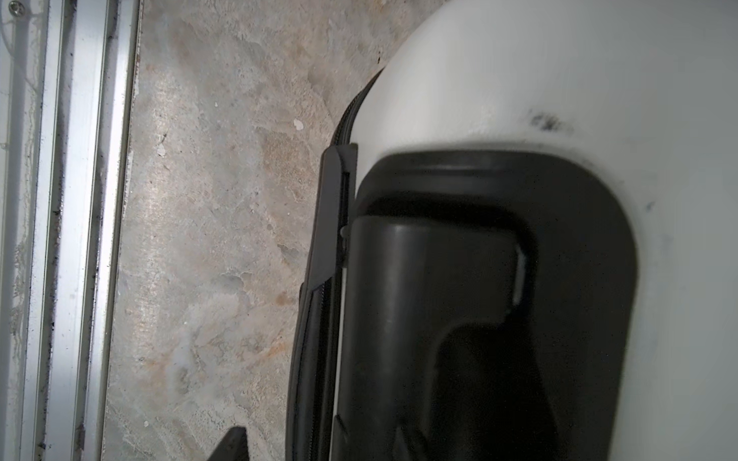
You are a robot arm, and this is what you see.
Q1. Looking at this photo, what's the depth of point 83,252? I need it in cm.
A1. approximately 24.2 cm

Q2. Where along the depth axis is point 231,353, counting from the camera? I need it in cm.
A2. approximately 27.7 cm

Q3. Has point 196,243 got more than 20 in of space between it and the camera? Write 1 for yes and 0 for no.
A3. 0

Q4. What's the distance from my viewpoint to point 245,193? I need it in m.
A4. approximately 0.275 m

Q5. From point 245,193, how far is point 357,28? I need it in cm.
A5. approximately 16.1 cm

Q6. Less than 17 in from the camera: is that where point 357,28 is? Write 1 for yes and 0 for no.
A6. 1

